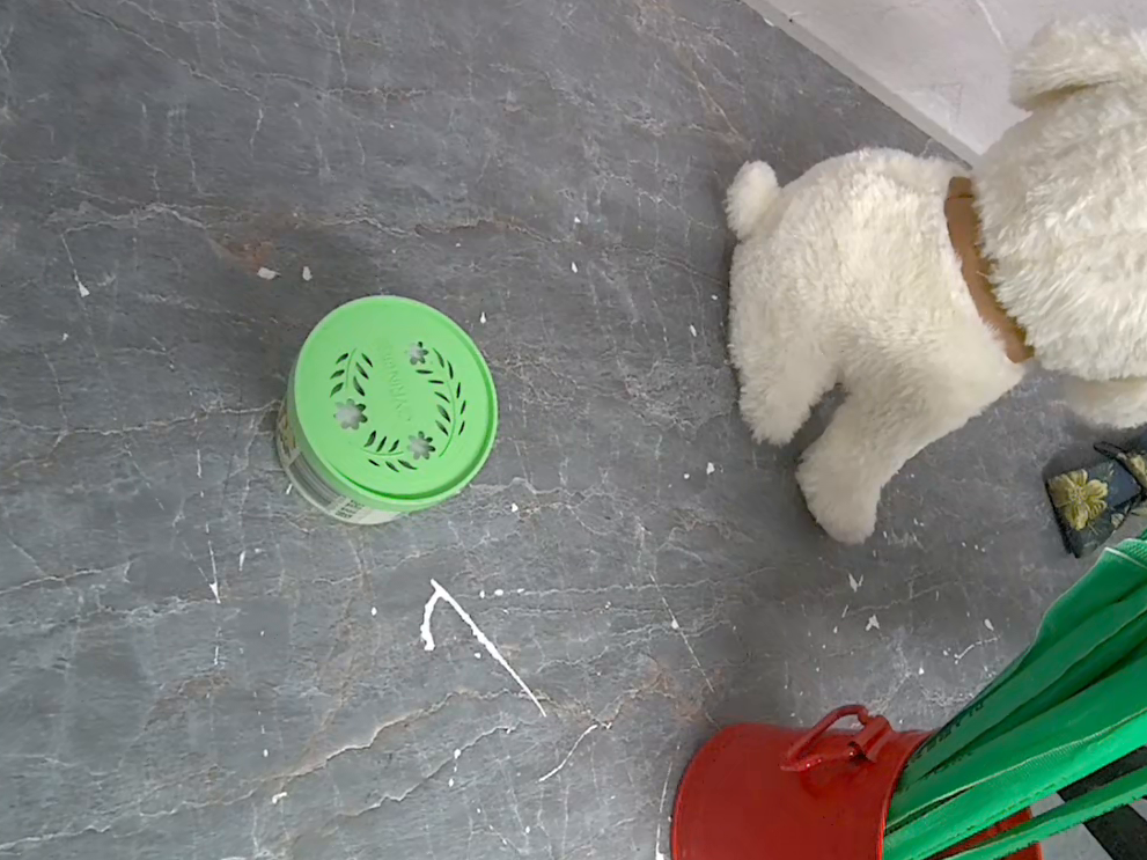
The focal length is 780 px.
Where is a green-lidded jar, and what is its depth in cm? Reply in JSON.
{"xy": [394, 403], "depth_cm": 25.4}
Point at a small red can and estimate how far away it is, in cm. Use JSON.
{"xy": [772, 847], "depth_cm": 28.6}
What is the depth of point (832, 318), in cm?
36.5
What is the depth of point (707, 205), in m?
0.425
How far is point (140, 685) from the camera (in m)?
0.244
